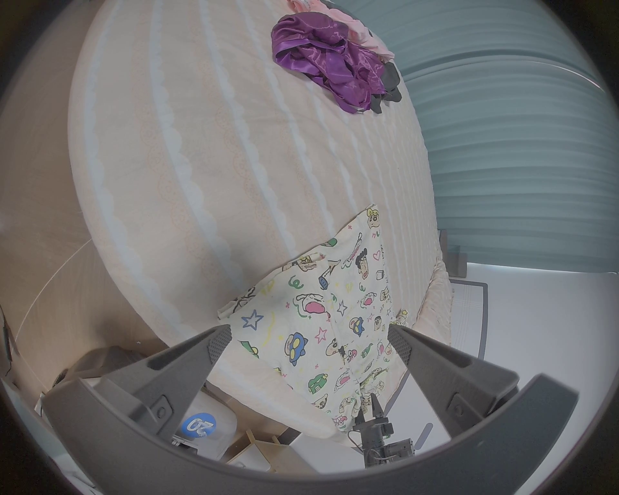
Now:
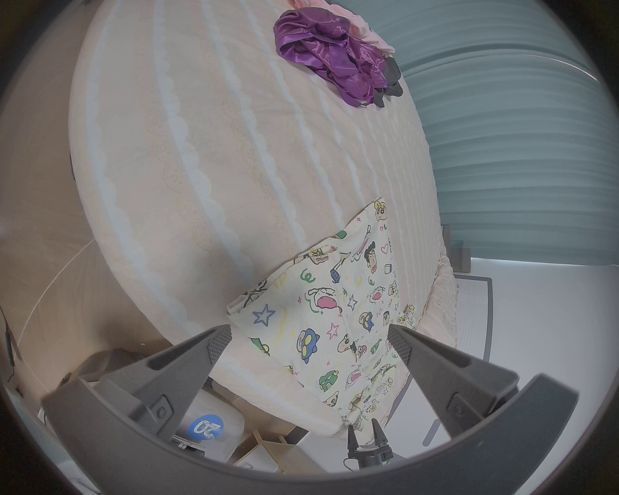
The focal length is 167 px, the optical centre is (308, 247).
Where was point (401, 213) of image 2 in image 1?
[395, 219]
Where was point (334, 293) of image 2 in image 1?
[323, 299]
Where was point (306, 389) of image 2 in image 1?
[295, 391]
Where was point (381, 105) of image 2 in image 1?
[378, 111]
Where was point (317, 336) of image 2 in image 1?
[305, 340]
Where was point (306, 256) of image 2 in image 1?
[294, 264]
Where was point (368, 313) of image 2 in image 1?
[359, 318]
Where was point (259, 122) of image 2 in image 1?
[252, 132]
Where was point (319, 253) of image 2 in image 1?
[308, 260]
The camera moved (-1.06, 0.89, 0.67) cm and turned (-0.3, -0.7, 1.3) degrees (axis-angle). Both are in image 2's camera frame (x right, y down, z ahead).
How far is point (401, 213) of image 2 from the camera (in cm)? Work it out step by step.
Same point in image 1: (395, 219)
Lens distortion: too large to triangulate
Depth by eye ≈ 43.0 cm
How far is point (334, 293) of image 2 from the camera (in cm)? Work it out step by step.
Same point in image 1: (323, 299)
Lens distortion: small
With the camera's turn undone = (323, 299) rotated by (0.3, 0.7, -1.3) degrees = (326, 298)
Shift in x = 326 − 334 = -8 px, too small to triangulate
Depth by eye ≈ 22.2 cm
